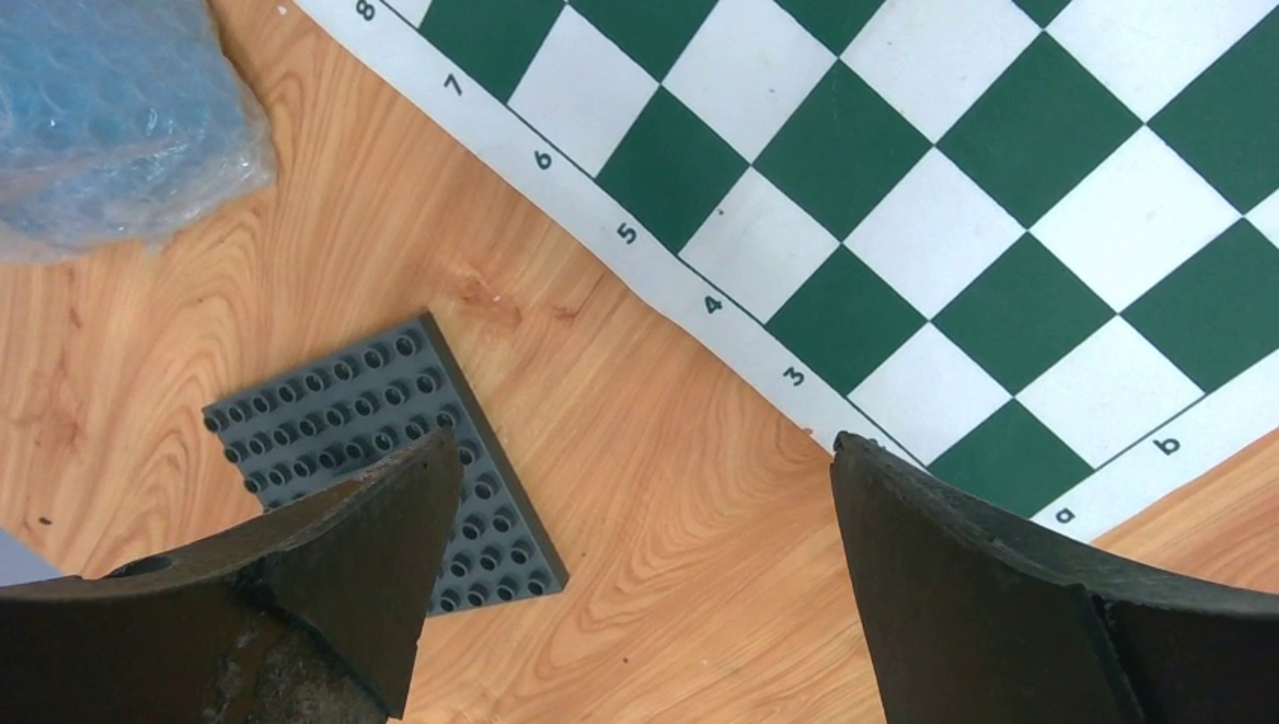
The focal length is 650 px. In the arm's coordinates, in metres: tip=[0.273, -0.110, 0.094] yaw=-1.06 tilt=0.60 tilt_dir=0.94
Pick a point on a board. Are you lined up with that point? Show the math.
Board: at (934, 199)
Spot straight below the gripper: (711, 339)
Error right in the picture ≈ 0.064 m
Error up in the picture ≈ 0.050 m
Picture right, in the arm's axes = (cos(yaw), sin(yaw)) = (cos(-1.06), sin(-1.06)) = (0.489, -0.872)
Picture up, in the arm's axes = (-sin(yaw), cos(yaw)) = (0.872, 0.489)
Move = error right · picture right + error up · picture up = 0.064 · (0.489, -0.872) + 0.050 · (0.872, 0.489) = (0.075, -0.031) m
Goal = tip + move = (0.273, -0.110) + (0.075, -0.031) = (0.348, -0.141) m
Length of the move = √(0.075² + (-0.031)²) = 0.081 m
Lined up (within 0.02 m)? 0.081 ≥ 0.02, so no
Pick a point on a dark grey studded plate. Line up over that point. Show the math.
Dark grey studded plate: at (308, 426)
Spot straight below the gripper: (711, 339)
Error right in the picture ≈ -0.168 m
Error up in the picture ≈ -0.052 m
Picture right, in the arm's axes = (cos(yaw), sin(yaw)) = (cos(-1.06), sin(-1.06)) = (0.489, -0.872)
Picture up, in the arm's axes = (-sin(yaw), cos(yaw)) = (0.872, 0.489)
Move = error right · picture right + error up · picture up = -0.168 · (0.489, -0.872) + (-0.052) · (0.872, 0.489) = (-0.127, 0.121) m
Goal = tip + move = (0.273, -0.110) + (-0.127, 0.121) = (0.146, 0.011) m
Length of the move = √((-0.127)² + 0.121²) = 0.175 m
Lined up before the move (within 0.02 m)? 0.175 ≥ 0.02, so no
